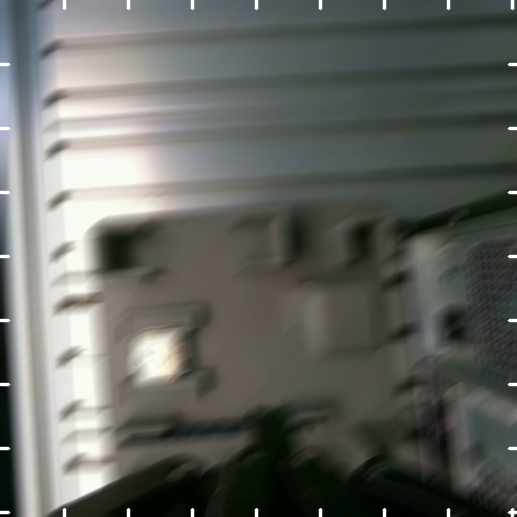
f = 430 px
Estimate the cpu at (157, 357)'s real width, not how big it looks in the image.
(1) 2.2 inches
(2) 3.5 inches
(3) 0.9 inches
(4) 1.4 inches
(4)
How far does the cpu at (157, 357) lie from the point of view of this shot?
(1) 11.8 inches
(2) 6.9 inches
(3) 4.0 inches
(1)
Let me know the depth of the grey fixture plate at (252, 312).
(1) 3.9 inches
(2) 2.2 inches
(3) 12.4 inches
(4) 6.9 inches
(3)
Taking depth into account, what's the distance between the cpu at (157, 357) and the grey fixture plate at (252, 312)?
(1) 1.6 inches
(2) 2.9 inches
(2)
